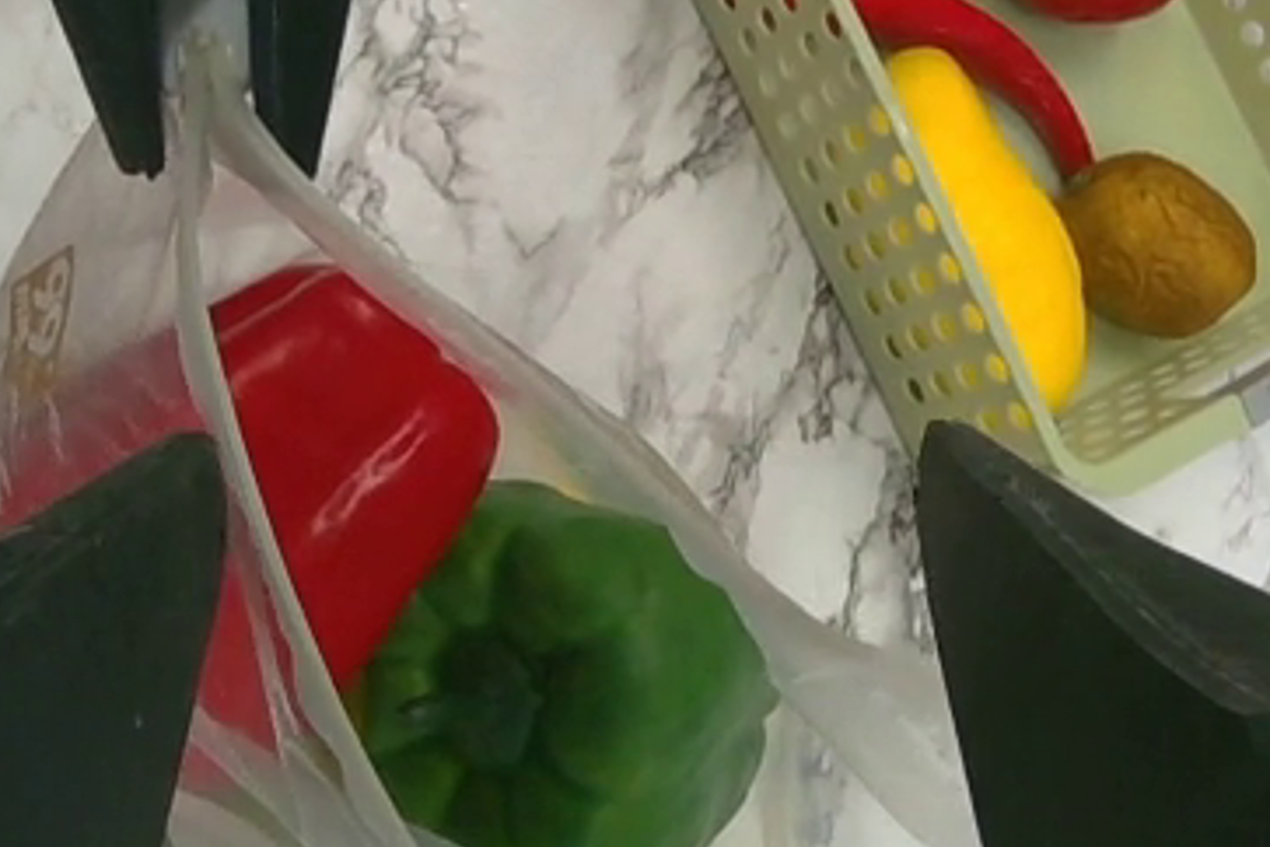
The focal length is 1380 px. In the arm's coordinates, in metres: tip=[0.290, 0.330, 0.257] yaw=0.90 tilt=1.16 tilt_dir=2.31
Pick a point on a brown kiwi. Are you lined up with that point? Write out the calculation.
Brown kiwi: at (1166, 253)
Going straight down, the gripper lands at: (412, 524)
Offset right in the picture ~ 0.259 m
Offset up in the picture ~ 0.097 m
Picture right, in the arm's axes = (cos(yaw), sin(yaw)) = (cos(0.90), sin(0.90)) = (0.622, 0.783)
Picture up, in the arm's axes = (-sin(yaw), cos(yaw)) = (-0.783, 0.622)
Move = offset right * picture right + offset up * picture up = 0.259 * (0.622, 0.783) + 0.097 * (-0.783, 0.622) = (0.085, 0.263) m
Goal = tip + move = (0.290, 0.330) + (0.085, 0.263) = (0.375, 0.593) m
Length of the move = sqrt(0.085**2 + 0.263**2) = 0.276 m
Lined up (within 0.02 m)? 0.276 >= 0.02, so no
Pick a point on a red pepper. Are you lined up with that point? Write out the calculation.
Red pepper: at (904, 12)
Going straight down, the gripper lands at: (412, 524)
Offset right in the picture ~ 0.178 m
Offset up in the picture ~ 0.175 m
Picture right, in the arm's axes = (cos(yaw), sin(yaw)) = (cos(0.90), sin(0.90)) = (0.622, 0.783)
Picture up, in the arm's axes = (-sin(yaw), cos(yaw)) = (-0.783, 0.622)
Move = offset right * picture right + offset up * picture up = 0.178 * (0.622, 0.783) + 0.175 * (-0.783, 0.622) = (-0.026, 0.248) m
Goal = tip + move = (0.290, 0.330) + (-0.026, 0.248) = (0.264, 0.578) m
Length of the move = sqrt((-0.026)**2 + 0.248**2) = 0.249 m
Lined up (within 0.02 m)? 0.249 >= 0.02, so no
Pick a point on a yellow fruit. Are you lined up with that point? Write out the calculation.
Yellow fruit: at (1005, 218)
Going straight down, the gripper lands at: (412, 524)
Offset right in the picture ~ 0.190 m
Offset up in the picture ~ 0.098 m
Picture right, in the arm's axes = (cos(yaw), sin(yaw)) = (cos(0.90), sin(0.90)) = (0.622, 0.783)
Picture up, in the arm's axes = (-sin(yaw), cos(yaw)) = (-0.783, 0.622)
Move = offset right * picture right + offset up * picture up = 0.190 * (0.622, 0.783) + 0.098 * (-0.783, 0.622) = (0.041, 0.210) m
Goal = tip + move = (0.290, 0.330) + (0.041, 0.210) = (0.331, 0.540) m
Length of the move = sqrt(0.041**2 + 0.210**2) = 0.214 m
Lined up (within 0.02 m)? 0.214 >= 0.02, so no
